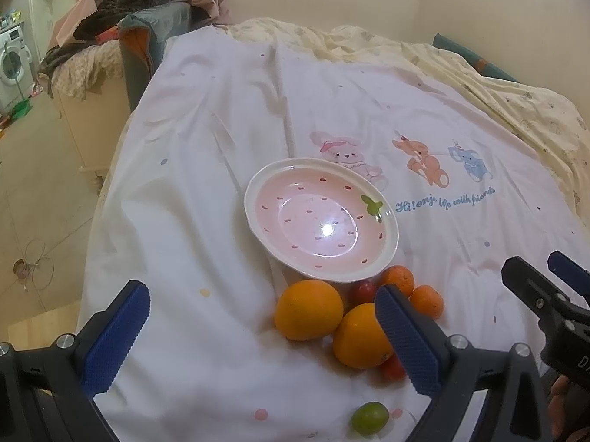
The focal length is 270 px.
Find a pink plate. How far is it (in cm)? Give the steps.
Pixel: (260, 186)
Endpoints: (250, 179), (391, 260)
Size in the image = √((391 - 250)² + (260 - 179)²) = 163 px
Actual size ≈ 19.7 cm
Depth = focal length · actual size / size in the image = 270 · 19.7 / 163 = 32.6 cm
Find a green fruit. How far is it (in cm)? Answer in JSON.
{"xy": [369, 418], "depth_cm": 15.3}
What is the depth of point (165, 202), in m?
0.292
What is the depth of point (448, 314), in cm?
23.8
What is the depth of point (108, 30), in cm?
54.9
